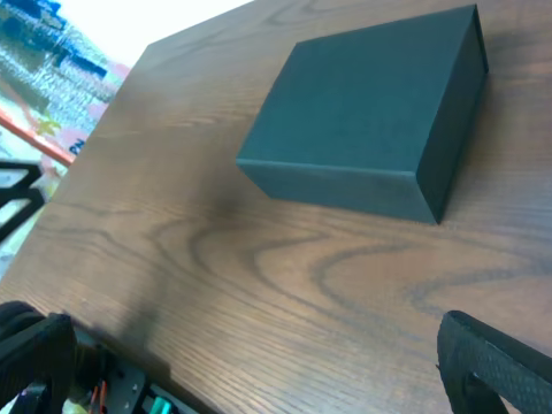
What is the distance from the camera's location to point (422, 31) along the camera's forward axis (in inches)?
13.95

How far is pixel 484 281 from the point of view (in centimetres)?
30.2

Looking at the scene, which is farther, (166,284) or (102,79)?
(102,79)

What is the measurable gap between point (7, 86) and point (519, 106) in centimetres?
123.6

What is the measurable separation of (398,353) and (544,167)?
7.67 inches

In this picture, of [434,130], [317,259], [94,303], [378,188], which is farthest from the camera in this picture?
[94,303]

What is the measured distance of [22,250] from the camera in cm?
84.2

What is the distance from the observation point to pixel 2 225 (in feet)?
0.922

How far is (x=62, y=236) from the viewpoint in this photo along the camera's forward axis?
75.3 cm

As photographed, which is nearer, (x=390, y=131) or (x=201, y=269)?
(x=390, y=131)

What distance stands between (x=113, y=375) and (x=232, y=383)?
16.0 centimetres

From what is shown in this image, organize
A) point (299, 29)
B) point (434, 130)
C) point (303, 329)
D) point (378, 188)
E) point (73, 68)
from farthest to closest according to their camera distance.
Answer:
point (73, 68), point (299, 29), point (303, 329), point (378, 188), point (434, 130)

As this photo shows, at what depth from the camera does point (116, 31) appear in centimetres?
114.4

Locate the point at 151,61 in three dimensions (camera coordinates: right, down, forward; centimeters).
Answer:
(-33.9, -39.5, 98.6)

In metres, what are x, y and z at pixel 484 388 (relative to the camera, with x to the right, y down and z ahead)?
(0.046, 0.040, 0.085)

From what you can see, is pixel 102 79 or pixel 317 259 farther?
pixel 102 79

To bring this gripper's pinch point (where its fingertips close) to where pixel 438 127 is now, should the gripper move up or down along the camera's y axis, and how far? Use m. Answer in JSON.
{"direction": "up", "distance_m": 0.099}

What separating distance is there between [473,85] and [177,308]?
409mm

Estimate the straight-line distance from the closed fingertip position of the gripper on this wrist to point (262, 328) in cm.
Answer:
30.7

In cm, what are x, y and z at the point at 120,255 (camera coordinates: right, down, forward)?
(-25.7, 8.1, 59.8)

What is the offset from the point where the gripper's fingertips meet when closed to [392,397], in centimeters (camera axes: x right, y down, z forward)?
(9.7, 11.3, 20.0)

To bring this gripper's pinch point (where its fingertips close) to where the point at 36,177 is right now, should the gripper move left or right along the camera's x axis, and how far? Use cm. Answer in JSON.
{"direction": "left", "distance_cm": 24.5}

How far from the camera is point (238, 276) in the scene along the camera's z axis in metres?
0.440

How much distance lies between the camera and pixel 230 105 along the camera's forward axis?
0.642m

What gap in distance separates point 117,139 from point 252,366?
0.664 m

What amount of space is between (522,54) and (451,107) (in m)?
0.133

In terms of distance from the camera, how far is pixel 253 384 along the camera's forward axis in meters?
0.362
